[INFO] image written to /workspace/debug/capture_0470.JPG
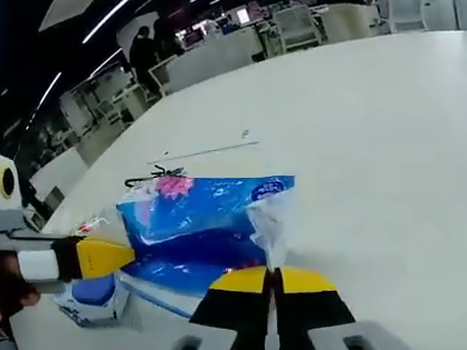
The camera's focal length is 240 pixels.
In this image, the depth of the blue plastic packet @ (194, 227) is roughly 138 millimeters.
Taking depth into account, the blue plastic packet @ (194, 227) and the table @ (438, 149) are 263 millimeters apart.
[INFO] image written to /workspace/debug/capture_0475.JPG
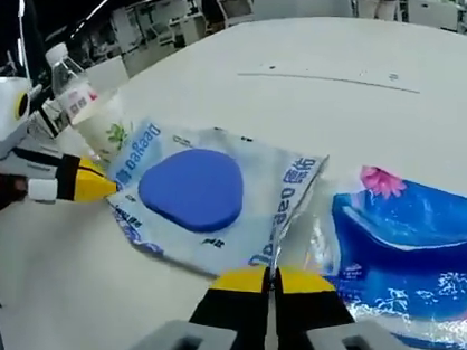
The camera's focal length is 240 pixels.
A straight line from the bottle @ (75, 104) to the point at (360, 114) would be 347 millimeters long.
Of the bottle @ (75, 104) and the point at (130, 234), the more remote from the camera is the bottle @ (75, 104).
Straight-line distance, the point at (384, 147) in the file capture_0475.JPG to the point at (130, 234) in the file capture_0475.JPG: 230 millimeters.
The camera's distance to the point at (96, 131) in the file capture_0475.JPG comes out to 223 millimeters.
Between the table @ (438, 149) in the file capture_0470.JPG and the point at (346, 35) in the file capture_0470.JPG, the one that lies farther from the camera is the point at (346, 35) in the file capture_0470.JPG.
